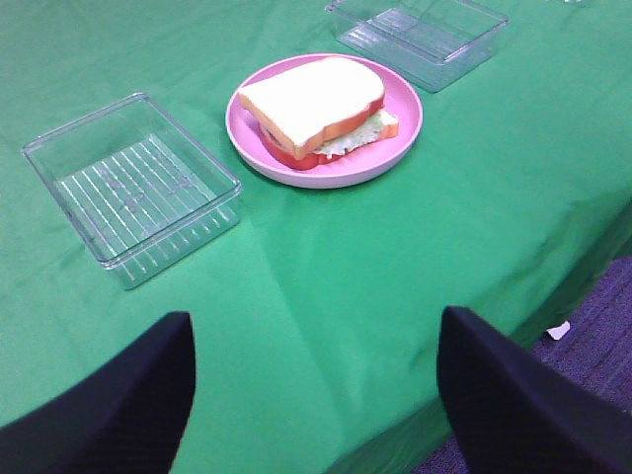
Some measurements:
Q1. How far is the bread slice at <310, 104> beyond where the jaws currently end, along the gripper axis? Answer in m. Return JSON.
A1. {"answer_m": 0.399}

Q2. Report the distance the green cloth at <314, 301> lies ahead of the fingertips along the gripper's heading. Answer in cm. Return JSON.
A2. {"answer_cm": 25.3}

